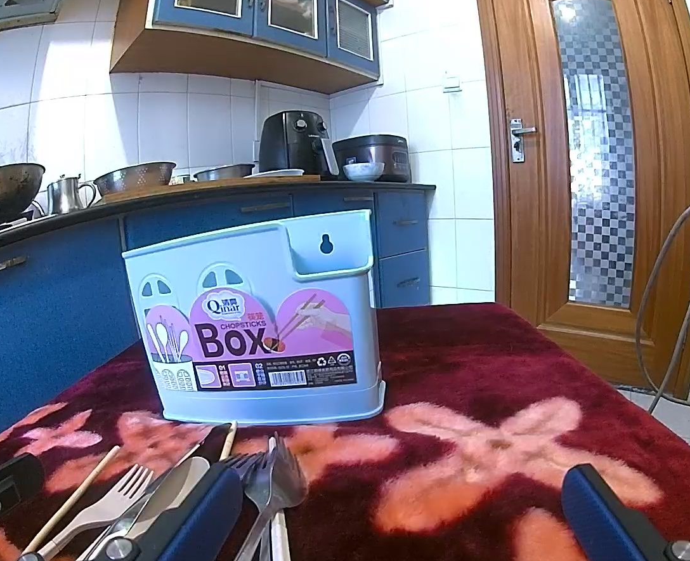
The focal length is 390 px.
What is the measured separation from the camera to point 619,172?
3.749 feet

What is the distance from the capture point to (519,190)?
1.397m

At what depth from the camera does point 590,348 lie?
1.297 metres

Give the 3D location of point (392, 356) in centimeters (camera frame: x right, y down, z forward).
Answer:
(4.7, 7.5, 37.4)

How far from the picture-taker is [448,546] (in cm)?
12.6

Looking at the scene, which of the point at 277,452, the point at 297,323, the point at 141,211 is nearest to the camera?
the point at 277,452

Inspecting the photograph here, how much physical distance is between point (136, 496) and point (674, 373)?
1671 millimetres

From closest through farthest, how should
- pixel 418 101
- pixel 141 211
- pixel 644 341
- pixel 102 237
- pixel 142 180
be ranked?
pixel 102 237, pixel 141 211, pixel 142 180, pixel 644 341, pixel 418 101

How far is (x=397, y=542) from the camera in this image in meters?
0.133

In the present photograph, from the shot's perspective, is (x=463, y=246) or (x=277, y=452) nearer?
(x=277, y=452)

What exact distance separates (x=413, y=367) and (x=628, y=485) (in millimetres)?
222

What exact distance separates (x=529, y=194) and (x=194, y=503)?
1.551 m

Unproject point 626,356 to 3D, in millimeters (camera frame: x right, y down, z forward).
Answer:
(1088, 254, 1202)

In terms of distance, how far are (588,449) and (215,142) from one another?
152.0 centimetres

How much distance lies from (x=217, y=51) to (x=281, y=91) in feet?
1.741

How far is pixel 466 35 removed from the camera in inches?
54.67

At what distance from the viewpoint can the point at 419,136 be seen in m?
1.626

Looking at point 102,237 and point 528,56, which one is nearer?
point 102,237

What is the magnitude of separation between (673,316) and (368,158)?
1330 mm

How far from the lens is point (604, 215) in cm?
121.4

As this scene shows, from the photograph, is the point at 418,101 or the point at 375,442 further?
the point at 418,101

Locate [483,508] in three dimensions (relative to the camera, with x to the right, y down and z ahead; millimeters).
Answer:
(61, 101, 145)

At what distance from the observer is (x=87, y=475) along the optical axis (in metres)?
0.197
